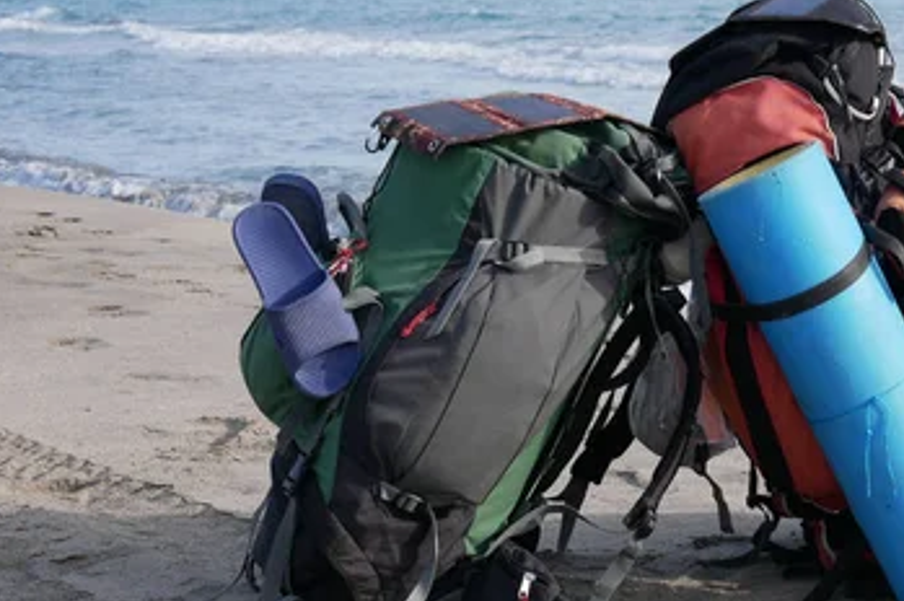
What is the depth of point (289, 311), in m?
3.293
